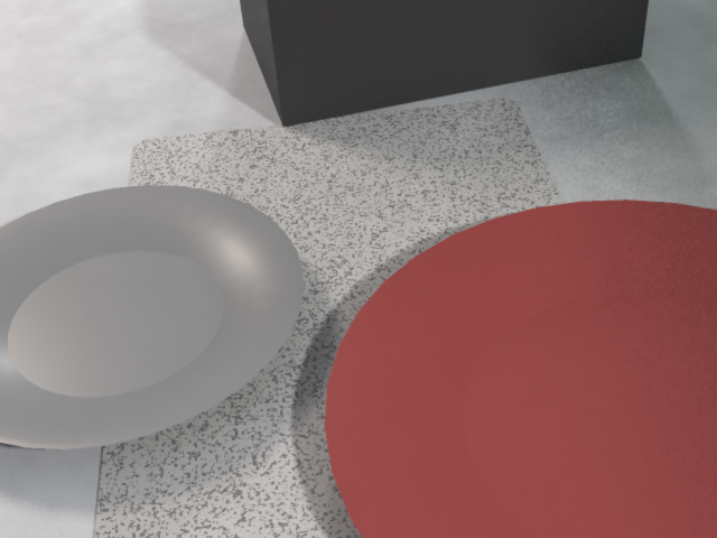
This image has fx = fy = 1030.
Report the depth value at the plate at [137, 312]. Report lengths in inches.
~17.2in.
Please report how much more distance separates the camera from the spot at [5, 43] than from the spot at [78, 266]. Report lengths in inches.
~7.3in.
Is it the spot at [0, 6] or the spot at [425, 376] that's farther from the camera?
The spot at [0, 6].
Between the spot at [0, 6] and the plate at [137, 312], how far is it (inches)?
~13.8in.
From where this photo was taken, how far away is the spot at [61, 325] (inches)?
~17.0in.
